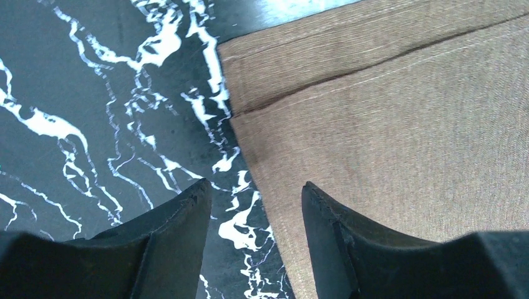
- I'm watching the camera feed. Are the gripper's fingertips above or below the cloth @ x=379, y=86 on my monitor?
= below
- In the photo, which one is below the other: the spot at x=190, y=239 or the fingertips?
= the spot at x=190, y=239
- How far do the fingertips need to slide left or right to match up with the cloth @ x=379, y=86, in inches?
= 2.9 right
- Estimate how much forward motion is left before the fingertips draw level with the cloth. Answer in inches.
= 2.0
